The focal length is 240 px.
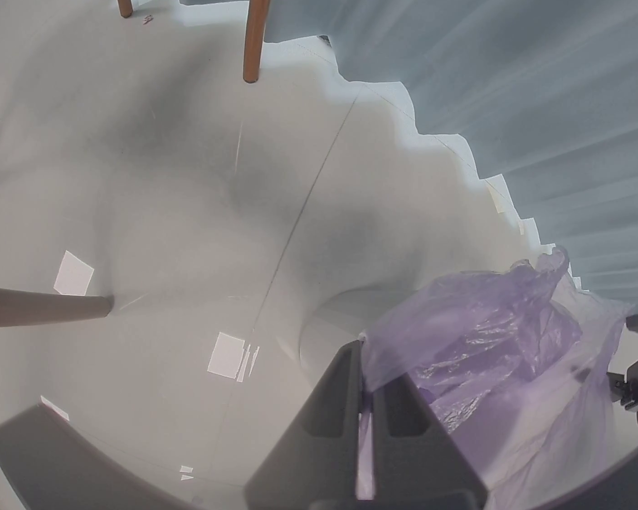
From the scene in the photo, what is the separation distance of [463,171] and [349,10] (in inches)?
18.00

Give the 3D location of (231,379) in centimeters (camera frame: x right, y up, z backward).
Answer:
(-13.0, -18.0, -32.2)

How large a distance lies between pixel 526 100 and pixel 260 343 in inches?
25.85

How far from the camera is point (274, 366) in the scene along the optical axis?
0.343 m

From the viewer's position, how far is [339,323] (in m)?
0.379

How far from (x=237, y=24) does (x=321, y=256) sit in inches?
19.73

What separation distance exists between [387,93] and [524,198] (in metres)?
0.483

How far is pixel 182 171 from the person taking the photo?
0.314m

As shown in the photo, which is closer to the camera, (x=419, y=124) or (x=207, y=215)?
(x=207, y=215)

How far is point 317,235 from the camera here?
0.378m

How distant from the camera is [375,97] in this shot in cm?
43.2

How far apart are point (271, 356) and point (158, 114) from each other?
1.344ft

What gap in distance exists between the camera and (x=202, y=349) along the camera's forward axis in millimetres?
313

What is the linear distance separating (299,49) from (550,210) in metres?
0.754

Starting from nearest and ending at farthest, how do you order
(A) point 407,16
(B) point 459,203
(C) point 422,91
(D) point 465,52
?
(A) point 407,16
(D) point 465,52
(C) point 422,91
(B) point 459,203

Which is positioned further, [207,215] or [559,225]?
[559,225]

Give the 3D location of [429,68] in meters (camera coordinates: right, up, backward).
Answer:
(0.207, 0.367, -0.340)

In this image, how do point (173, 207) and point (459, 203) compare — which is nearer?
point (173, 207)

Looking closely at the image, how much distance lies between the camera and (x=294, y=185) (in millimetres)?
370

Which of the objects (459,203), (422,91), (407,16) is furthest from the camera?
(459,203)

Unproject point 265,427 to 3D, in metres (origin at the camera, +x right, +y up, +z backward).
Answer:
(-0.091, -0.269, -0.328)

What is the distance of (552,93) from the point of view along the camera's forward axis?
0.240 metres

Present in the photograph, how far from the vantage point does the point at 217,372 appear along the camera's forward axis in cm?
31.7
